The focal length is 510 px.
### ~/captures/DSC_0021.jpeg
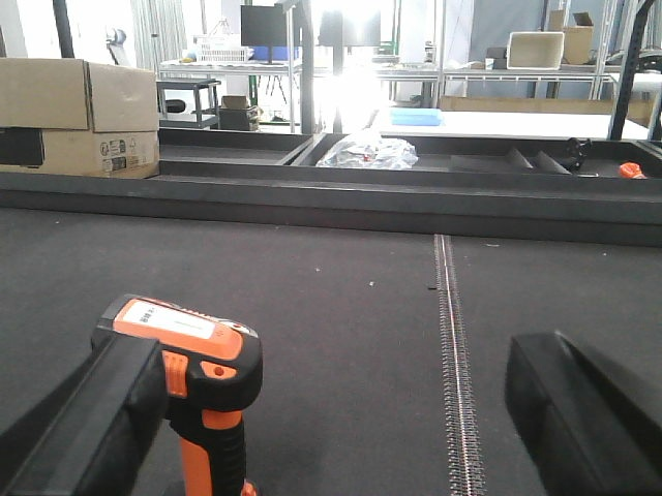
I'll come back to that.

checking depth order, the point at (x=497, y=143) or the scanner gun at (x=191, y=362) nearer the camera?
scanner gun at (x=191, y=362)

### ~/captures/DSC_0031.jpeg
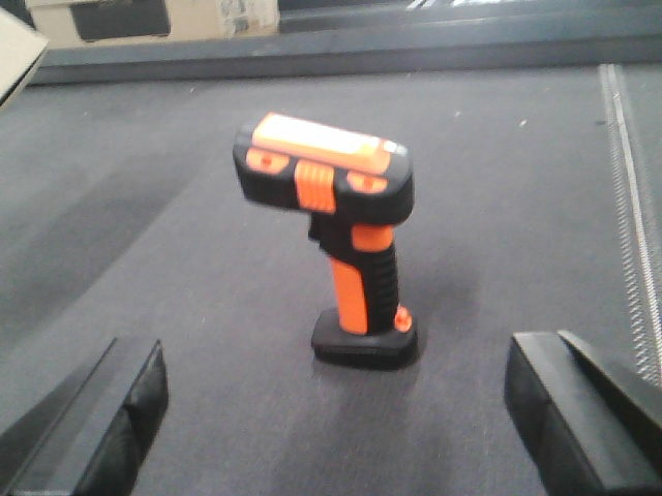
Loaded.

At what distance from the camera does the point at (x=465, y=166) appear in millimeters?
591

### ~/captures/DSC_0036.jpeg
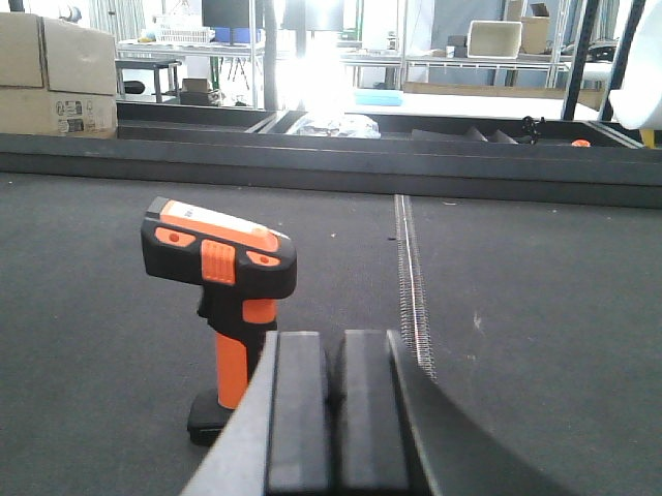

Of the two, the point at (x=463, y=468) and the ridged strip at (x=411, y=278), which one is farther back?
ridged strip at (x=411, y=278)

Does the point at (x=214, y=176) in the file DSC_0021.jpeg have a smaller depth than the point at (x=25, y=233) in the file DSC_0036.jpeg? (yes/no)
no

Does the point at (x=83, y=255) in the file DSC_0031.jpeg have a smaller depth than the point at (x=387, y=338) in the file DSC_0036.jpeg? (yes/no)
no

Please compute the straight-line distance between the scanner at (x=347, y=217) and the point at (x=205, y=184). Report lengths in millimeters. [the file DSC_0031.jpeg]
419

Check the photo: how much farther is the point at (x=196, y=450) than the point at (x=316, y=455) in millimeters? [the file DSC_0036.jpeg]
308

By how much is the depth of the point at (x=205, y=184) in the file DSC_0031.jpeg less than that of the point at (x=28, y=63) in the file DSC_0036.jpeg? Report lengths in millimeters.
299

